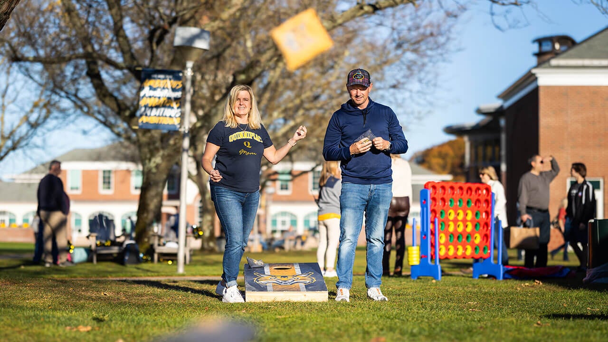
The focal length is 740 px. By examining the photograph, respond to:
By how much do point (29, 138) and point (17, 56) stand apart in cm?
1176

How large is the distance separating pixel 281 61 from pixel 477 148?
38.3 meters

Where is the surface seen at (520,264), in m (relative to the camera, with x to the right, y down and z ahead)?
(5.22, 2.26, 17.86)

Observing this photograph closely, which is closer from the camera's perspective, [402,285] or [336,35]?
[402,285]

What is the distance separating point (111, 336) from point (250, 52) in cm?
2065

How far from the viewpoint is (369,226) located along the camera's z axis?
25.2 ft

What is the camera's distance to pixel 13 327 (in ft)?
18.0

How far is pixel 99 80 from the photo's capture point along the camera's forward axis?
19.9 metres

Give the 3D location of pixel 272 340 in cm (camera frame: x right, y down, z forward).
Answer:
(-20, 110, 480)

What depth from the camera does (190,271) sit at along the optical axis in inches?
599

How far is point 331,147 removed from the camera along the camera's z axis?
7598mm

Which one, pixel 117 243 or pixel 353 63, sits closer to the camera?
pixel 117 243

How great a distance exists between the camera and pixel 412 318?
240 inches

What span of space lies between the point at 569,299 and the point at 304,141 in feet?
69.4

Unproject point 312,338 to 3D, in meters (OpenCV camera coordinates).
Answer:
(0.06, 1.12, 4.94)

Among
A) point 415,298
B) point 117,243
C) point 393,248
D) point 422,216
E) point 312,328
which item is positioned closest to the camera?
point 312,328

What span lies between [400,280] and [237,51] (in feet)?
56.7

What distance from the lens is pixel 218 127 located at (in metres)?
7.71

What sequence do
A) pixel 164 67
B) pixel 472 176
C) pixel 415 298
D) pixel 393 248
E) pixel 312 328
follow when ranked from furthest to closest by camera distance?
1. pixel 472 176
2. pixel 393 248
3. pixel 164 67
4. pixel 415 298
5. pixel 312 328

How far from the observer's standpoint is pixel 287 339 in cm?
487

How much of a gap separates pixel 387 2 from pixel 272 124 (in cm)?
1323

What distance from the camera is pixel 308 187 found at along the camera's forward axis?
2672 inches

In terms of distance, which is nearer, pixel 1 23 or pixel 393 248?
pixel 1 23
